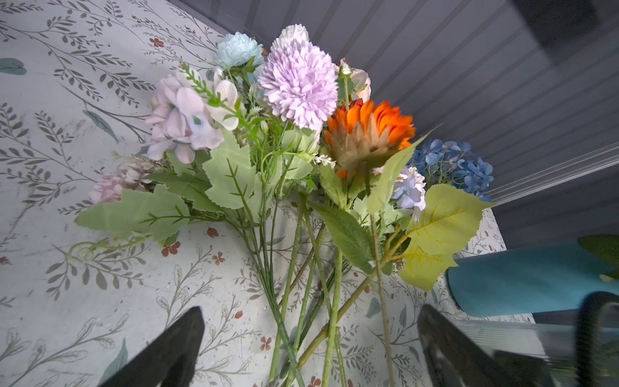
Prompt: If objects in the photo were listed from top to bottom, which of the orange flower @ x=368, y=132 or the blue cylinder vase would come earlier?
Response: the orange flower

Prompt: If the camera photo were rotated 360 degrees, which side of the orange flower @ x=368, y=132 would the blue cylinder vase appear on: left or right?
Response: right

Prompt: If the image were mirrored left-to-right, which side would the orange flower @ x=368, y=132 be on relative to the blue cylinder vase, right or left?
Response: right

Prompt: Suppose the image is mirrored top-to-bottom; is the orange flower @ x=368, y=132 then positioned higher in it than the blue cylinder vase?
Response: no

